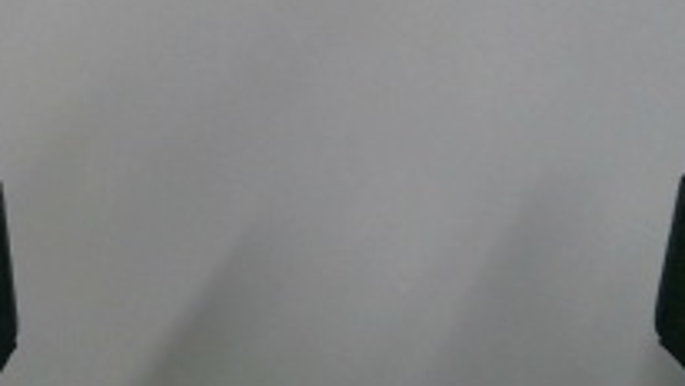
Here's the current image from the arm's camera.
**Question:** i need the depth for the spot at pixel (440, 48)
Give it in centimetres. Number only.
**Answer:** 14.3

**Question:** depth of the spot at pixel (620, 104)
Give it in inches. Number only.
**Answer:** 5.2

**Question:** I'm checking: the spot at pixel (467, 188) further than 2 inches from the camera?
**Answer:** yes

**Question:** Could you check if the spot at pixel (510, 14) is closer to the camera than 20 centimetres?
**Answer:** yes

